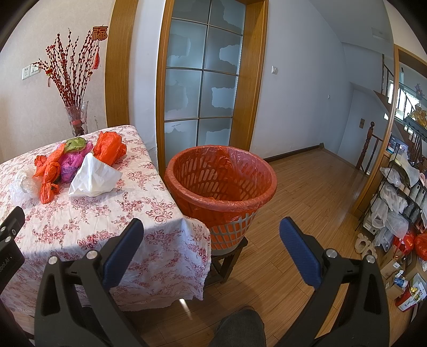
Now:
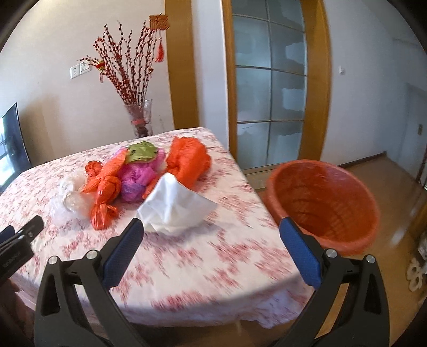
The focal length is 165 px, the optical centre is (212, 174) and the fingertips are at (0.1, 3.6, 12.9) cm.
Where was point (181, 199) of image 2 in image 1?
[96, 169]
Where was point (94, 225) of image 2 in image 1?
[42, 200]
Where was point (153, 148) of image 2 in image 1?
[83, 141]
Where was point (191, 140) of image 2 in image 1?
[111, 133]
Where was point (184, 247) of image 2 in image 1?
[100, 205]
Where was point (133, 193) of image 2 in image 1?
[68, 173]
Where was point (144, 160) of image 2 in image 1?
[77, 149]
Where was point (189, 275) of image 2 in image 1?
[101, 221]
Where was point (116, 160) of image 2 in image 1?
[57, 151]
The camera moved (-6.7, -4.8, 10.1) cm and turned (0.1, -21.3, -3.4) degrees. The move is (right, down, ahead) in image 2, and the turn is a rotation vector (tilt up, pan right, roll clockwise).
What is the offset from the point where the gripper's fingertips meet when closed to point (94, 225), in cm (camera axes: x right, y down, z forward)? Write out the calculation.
Same point in image 1: (42, 200)
Lens distortion: too large to triangulate
Estimated depth ≈ 21.2 cm
Right of the camera ≈ -19.7 cm
Down from the camera ≈ 8.5 cm
Offset = (right, down, depth) - fingertips = (-19.7, 8.5, 21.2) - (0.1, 3.6, 12.9) = (-19.8, 4.9, 8.3) cm
Between the fingers? no
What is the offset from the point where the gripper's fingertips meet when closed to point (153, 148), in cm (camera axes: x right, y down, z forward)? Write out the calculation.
Same point in image 1: (83, 141)
Lens distortion: too large to triangulate
Estimated depth ≈ 32.5 cm
Right of the camera ≈ -12.4 cm
Down from the camera ≈ -5.3 cm
Offset = (right, down, depth) - fingertips = (-12.4, -5.3, 32.5) - (0.1, 3.6, 12.9) = (-12.5, -8.9, 19.6) cm
Between the fingers? no
